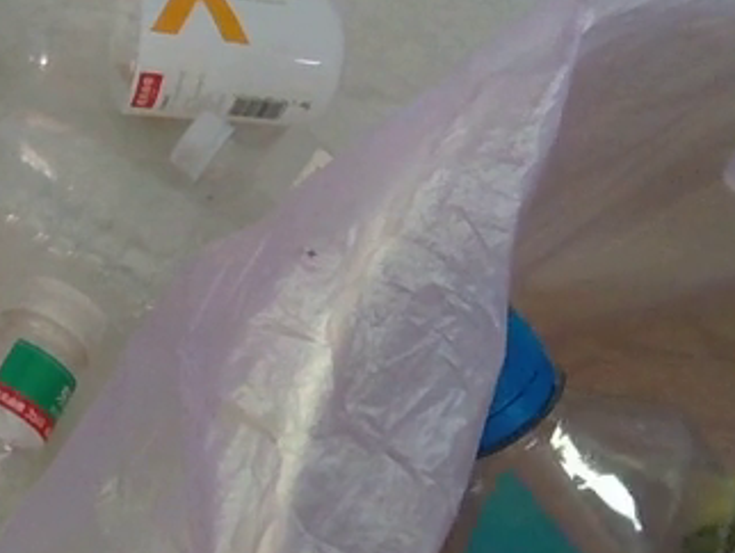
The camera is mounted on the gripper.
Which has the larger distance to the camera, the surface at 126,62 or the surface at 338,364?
The surface at 126,62.
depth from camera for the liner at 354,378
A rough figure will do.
About 8 centimetres.
